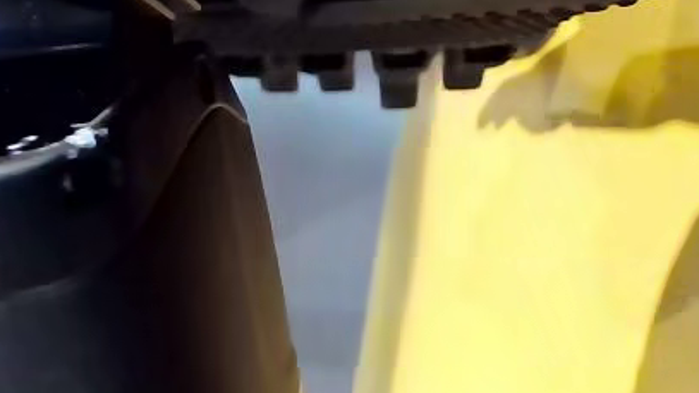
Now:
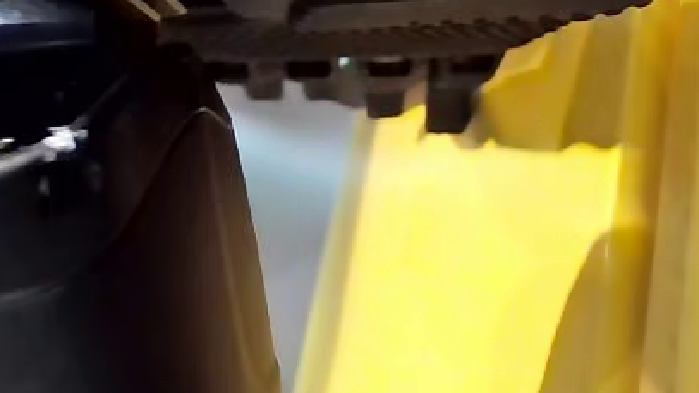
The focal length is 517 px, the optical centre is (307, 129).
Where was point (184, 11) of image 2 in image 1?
on the gripper
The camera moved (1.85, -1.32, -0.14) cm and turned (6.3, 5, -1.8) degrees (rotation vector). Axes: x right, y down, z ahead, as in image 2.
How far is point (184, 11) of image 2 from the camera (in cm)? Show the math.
Same point in image 1: it moves with the camera, so can't triangulate
Depth ≈ 6.8 cm
